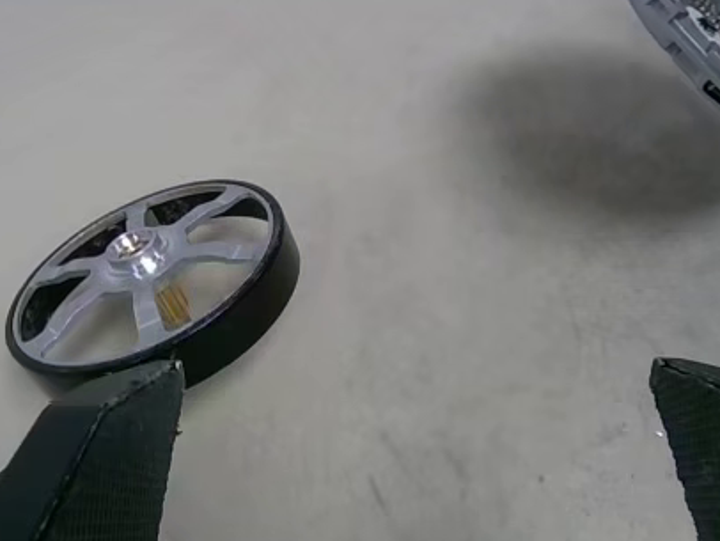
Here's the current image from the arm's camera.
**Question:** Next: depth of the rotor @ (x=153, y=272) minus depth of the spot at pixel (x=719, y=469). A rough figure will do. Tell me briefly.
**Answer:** Around 11 centimetres deeper.

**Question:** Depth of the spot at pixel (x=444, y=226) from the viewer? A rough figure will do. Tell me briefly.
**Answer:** I'd say 23 centimetres.

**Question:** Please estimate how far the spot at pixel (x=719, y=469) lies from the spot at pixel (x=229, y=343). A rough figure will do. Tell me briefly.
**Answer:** Just about 12 centimetres.

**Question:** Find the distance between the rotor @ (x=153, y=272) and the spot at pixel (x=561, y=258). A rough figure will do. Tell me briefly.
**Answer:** Roughly 12 centimetres in a straight line.

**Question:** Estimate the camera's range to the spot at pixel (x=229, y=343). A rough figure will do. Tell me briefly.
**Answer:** Approximately 18 centimetres.

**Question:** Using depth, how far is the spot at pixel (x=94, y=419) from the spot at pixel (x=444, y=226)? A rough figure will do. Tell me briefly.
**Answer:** About 17 centimetres, straight-line.

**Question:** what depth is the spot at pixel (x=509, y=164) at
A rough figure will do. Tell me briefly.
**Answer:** About 25 centimetres from the camera.

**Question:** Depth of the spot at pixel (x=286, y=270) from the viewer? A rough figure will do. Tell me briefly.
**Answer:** It's about 20 centimetres away.

